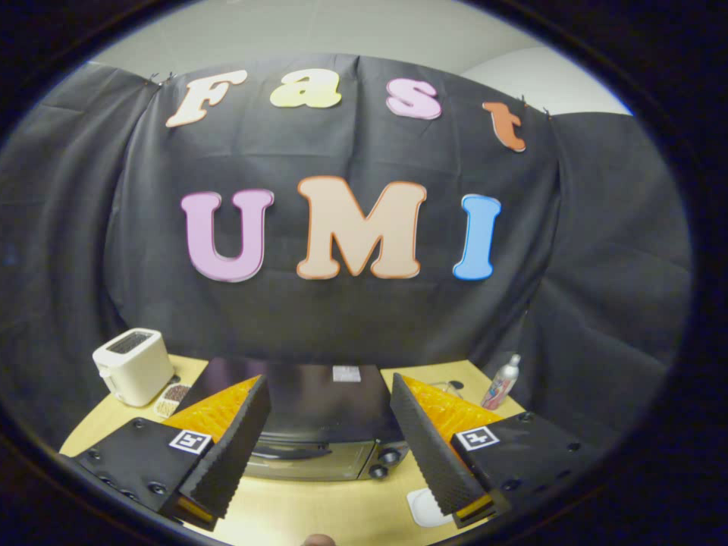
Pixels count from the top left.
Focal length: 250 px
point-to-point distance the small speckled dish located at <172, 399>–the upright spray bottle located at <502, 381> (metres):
0.82
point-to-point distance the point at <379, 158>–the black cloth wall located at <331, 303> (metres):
0.51
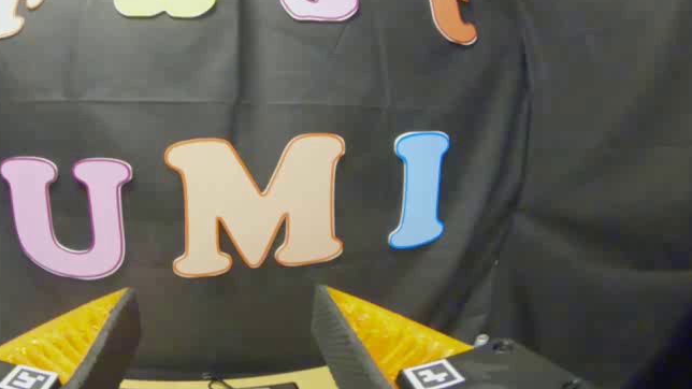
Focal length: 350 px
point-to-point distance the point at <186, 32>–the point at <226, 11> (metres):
0.11
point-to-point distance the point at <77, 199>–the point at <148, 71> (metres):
0.34
